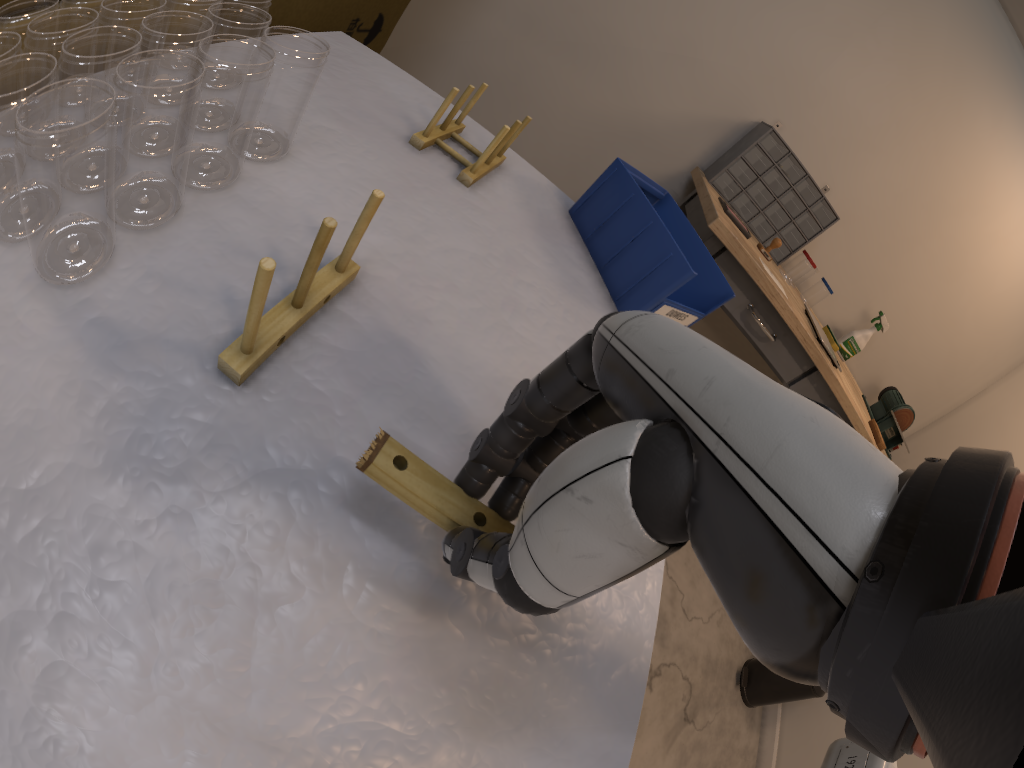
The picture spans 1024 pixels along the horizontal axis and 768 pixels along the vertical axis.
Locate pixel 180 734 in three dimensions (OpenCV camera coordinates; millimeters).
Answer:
(-163, 173, 121)

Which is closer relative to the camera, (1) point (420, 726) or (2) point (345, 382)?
(1) point (420, 726)

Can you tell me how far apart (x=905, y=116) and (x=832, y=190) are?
447mm

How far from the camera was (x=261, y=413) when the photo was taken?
0.240m

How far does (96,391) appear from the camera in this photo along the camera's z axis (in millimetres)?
174

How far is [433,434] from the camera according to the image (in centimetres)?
31.3

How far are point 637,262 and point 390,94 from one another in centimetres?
44.5

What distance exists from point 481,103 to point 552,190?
1.045 meters

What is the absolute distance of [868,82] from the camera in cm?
88.6

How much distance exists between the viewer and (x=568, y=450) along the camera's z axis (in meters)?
0.120

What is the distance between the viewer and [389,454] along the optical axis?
21.7 centimetres

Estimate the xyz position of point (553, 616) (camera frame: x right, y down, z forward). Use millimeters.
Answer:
(31, 172, 292)

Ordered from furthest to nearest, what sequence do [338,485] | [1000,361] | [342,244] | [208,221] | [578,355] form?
[1000,361] > [342,244] > [208,221] > [338,485] > [578,355]

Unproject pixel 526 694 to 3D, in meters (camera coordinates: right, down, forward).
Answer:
(0.010, 0.211, 0.246)

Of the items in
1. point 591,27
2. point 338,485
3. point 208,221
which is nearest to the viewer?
point 338,485

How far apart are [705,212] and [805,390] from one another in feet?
2.172

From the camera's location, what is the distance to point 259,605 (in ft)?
0.610

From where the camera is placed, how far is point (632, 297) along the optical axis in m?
0.567

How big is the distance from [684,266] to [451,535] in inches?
17.43

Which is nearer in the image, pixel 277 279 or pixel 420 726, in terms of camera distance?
pixel 420 726

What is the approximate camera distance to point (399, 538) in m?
0.257

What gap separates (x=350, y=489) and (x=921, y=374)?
2.412 m

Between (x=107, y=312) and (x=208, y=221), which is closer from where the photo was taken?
(x=107, y=312)
